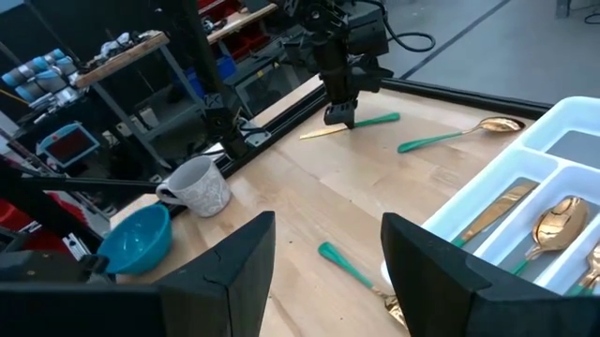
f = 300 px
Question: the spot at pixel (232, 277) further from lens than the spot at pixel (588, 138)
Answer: No

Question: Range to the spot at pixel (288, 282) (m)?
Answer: 0.445

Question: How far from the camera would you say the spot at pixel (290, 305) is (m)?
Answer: 0.417

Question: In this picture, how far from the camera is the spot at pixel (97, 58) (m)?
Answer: 2.334

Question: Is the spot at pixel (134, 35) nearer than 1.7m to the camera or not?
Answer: No

